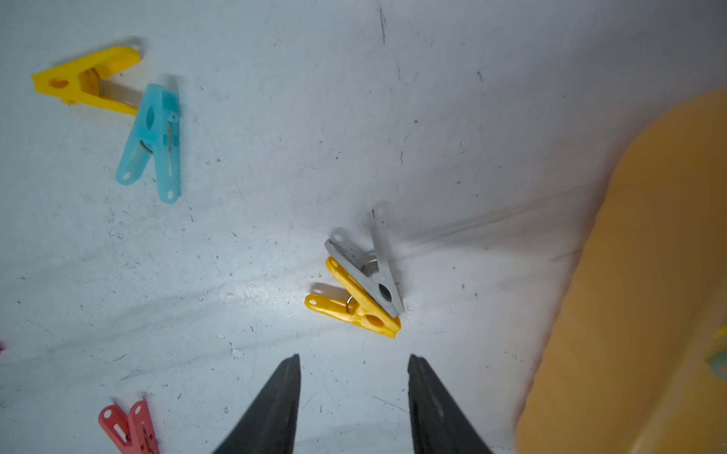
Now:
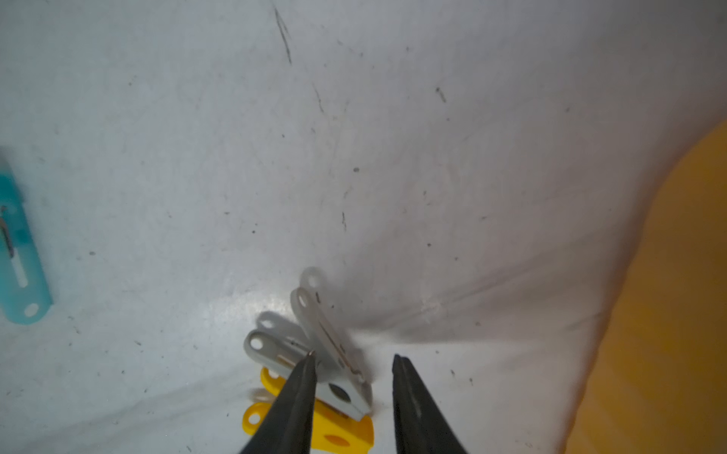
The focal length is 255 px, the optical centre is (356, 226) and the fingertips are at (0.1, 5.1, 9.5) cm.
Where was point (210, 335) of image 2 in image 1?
[289, 234]
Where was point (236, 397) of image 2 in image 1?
[297, 287]
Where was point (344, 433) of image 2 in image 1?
[382, 316]
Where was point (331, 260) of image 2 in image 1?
[388, 185]
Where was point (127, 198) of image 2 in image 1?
[253, 123]
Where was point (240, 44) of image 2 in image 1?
[353, 27]
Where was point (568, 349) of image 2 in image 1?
[550, 277]
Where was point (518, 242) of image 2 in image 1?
[521, 188]
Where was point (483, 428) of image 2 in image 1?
[480, 338]
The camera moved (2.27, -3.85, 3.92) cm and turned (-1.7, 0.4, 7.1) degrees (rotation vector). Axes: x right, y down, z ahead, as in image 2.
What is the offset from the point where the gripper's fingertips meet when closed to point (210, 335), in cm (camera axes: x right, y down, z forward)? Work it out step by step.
Same point in image 1: (289, 234)
Lens distortion: small
With the camera's turn undone = (289, 234) rotated by (1.7, -0.4, -7.1) degrees = (288, 235)
Shift in y = 235 - 335 = -100 px
Pixels from centre = 235 - 226 = 9 px
Depth = (focal length · move down - pixels from centre · move ahead) / shift = (255 · (-3.85) - 9 · 3.92) / (-100) = (-981.75 - 35.28) / (-100) = -1017.03 / (-100) = 10.2 cm
Right of the camera ≈ -5.8 cm
Down from the camera ≈ 4.1 cm
From the fingertips = (right, down, depth) - fingertips = (-5.8, 4.1, 10.2) - (0.1, 5.1, 9.5) = (-5.9, -1.0, 0.7) cm
If I closed now, would that point be between the fingertips? no
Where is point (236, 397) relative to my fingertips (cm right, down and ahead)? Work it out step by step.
Same point in image 1: (297, 287)
Lens distortion: small
With the camera's turn undone = (297, 287) rotated by (1.7, -0.4, -7.1) degrees = (303, 286)
Shift in y = 286 - 397 = -111 px
Pixels from centre = 286 - 226 = 60 px
Depth = (focal length · move down - pixels from centre · move ahead) / shift = (255 · (-3.85) - 60 · 3.92) / (-111) = (-981.75 - 235.2) / (-111) = -1216.95 / (-111) = 11.0 cm
Right of the camera ≈ -5.2 cm
Down from the camera ≈ 6.9 cm
From the fingertips = (right, down, depth) - fingertips = (-5.2, 6.9, 11.0) - (0.1, 5.1, 9.5) = (-5.3, 1.8, 1.5) cm
If I closed now, would that point be between the fingertips? no
